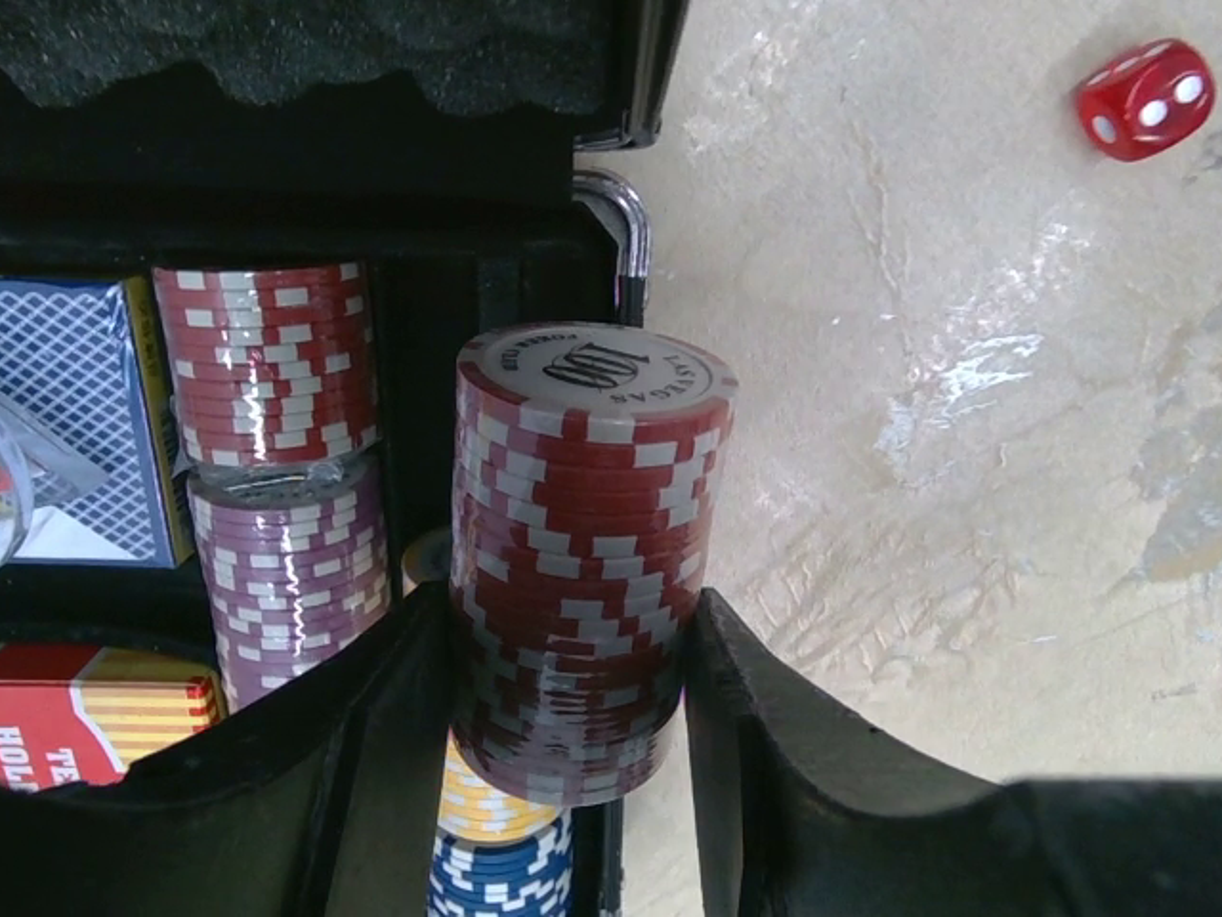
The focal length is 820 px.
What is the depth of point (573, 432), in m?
0.10
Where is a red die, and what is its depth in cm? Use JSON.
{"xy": [1144, 104], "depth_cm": 16.1}
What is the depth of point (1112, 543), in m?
0.22
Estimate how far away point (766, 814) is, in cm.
7.4
